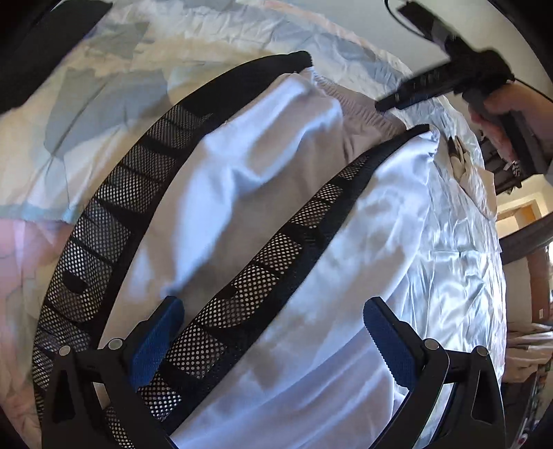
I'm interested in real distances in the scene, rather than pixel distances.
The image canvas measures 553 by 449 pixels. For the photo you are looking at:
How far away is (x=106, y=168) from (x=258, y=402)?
0.184 m

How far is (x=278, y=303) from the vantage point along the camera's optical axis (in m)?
0.109

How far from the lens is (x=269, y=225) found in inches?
5.51

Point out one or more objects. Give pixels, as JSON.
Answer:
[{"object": "bed", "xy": [114, 114]}]

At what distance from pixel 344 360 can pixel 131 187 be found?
0.188 m

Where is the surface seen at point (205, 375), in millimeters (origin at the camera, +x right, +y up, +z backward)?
(-35, -69, -85)

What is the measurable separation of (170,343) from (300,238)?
0.094 meters

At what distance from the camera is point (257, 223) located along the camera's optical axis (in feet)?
0.452

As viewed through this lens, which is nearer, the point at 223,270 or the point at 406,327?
the point at 406,327

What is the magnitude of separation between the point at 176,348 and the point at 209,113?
160mm

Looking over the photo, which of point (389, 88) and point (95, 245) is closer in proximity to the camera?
point (95, 245)

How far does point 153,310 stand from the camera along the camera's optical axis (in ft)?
0.305

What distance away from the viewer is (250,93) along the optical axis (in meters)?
0.159

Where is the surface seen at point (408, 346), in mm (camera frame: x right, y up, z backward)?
(52, -42, -62)

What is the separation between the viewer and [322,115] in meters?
0.176

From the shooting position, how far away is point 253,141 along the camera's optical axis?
14.2 cm

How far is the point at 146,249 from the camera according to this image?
0.326 ft

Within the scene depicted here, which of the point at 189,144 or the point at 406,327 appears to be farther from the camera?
the point at 189,144
